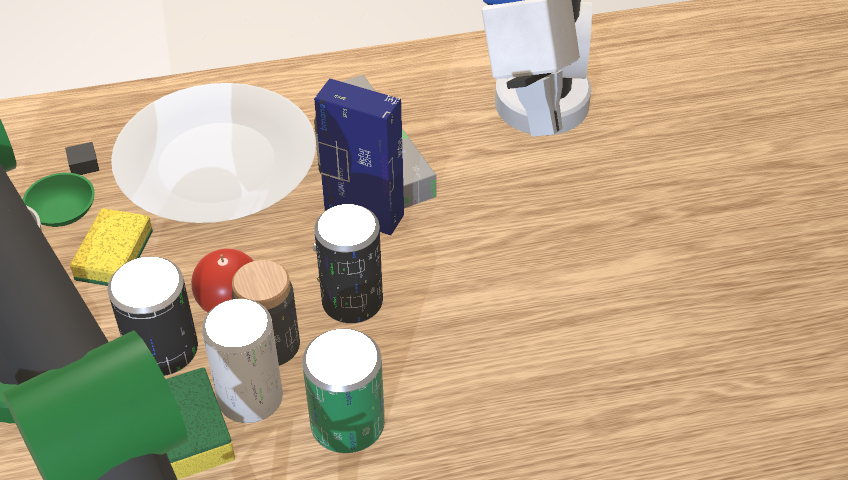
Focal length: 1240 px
Prompt: Compared to 0.2 metres, is the can at pixel (155, 310) wider?
Response: no

Prompt: How long is it, the can at pixel (155, 310)? Use meters. Just the number.
Response: 0.13

Prompt: Report the depth value at the plate at pixel (213, 152). Use meters. Just the number.
Response: 1.49

